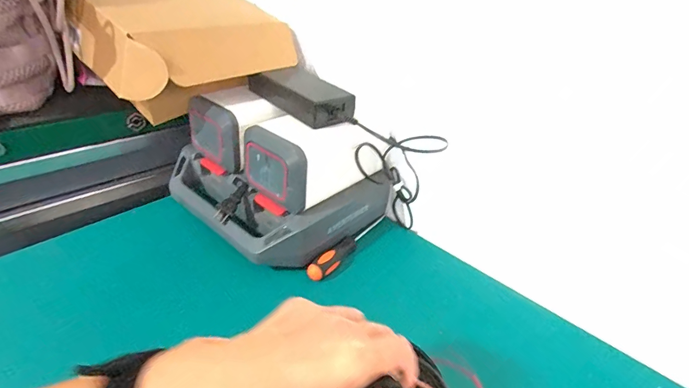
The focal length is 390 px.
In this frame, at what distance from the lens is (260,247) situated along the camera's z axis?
486 millimetres

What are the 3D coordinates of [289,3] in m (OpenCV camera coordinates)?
(-0.231, -0.791, 1.625)

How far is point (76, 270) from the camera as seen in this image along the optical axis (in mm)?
521

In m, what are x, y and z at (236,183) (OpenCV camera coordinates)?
(-0.156, -0.016, 0.556)

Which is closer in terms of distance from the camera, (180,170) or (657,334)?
(180,170)

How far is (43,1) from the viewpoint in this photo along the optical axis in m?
0.498

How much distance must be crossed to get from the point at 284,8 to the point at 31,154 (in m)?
1.311

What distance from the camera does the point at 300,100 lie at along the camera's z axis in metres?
0.617

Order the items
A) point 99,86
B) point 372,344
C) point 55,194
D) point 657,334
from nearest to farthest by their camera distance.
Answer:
point 372,344, point 55,194, point 99,86, point 657,334

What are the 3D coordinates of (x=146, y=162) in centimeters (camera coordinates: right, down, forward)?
(-34.6, -5.5, 67.1)

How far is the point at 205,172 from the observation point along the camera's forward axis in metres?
0.620

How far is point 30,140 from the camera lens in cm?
51.8

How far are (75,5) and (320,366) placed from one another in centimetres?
59.2

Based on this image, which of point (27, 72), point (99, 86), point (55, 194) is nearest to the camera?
point (27, 72)

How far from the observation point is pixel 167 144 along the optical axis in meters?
0.679

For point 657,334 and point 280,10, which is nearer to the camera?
point 657,334

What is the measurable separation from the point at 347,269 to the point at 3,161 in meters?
0.481

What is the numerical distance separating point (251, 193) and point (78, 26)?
34.7cm

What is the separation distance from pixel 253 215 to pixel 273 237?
0.082 meters

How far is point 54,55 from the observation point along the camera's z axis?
549mm

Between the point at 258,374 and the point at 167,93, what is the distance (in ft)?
1.451

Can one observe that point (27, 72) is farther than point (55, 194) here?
No

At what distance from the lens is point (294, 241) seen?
489 millimetres
